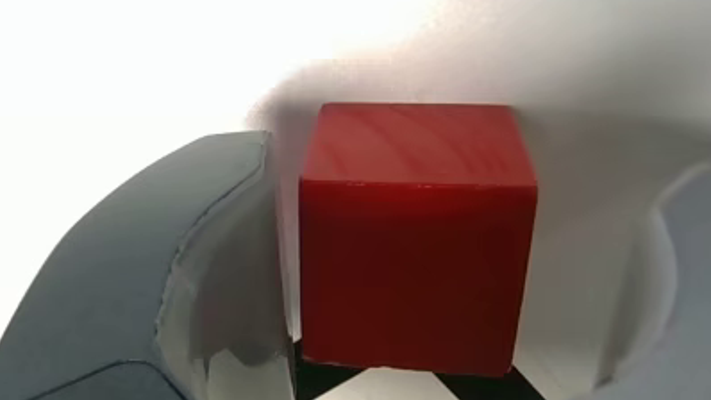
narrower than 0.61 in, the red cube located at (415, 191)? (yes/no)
No.
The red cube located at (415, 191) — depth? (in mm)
Around 111 mm.
